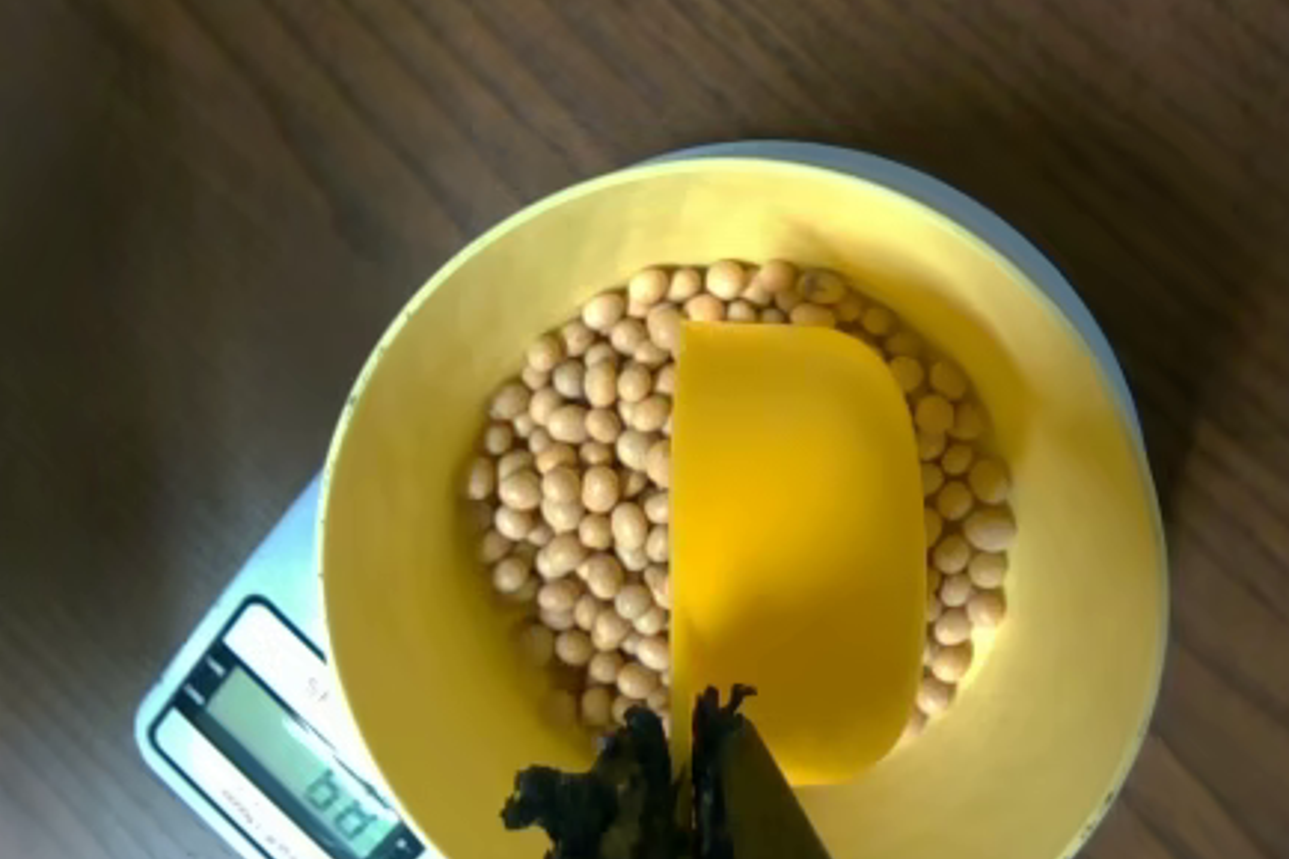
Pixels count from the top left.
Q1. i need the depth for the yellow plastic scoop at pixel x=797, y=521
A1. Maybe 11 cm.

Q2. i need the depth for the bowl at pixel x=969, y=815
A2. Maybe 14 cm.

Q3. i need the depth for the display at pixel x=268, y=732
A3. Maybe 22 cm.

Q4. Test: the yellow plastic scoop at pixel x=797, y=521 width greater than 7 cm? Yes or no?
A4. No.

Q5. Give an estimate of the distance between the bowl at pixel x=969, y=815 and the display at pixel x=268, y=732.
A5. About 16 cm, straight-line.

